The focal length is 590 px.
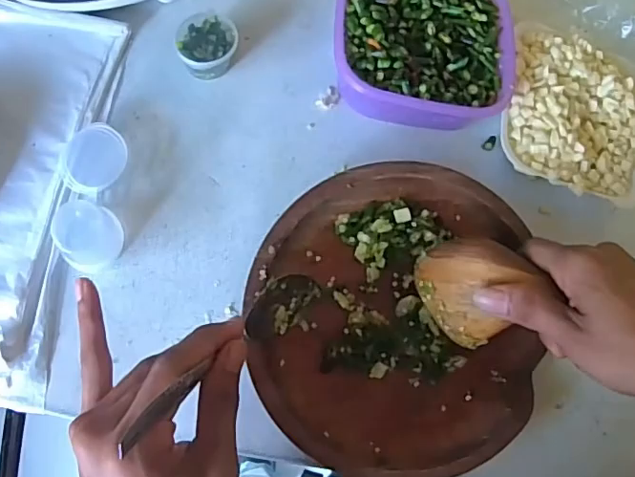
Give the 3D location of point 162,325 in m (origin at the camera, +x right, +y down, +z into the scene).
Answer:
(-0.097, 0.053, 0.354)

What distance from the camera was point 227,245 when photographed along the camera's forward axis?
0.369 metres

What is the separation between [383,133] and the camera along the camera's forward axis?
395mm

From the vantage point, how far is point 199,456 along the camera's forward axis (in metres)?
0.238

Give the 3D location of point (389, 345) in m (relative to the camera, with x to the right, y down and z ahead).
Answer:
(0.043, 0.064, 0.349)

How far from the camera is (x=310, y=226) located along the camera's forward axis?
35.5 centimetres

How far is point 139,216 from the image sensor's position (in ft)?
1.197

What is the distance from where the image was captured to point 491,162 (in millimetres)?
404

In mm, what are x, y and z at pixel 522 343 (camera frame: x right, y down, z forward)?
(133, 66, 361)

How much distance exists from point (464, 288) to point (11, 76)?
334mm

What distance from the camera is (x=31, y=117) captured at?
365 millimetres

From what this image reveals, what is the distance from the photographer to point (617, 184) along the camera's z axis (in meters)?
0.379

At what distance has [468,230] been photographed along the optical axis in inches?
14.42
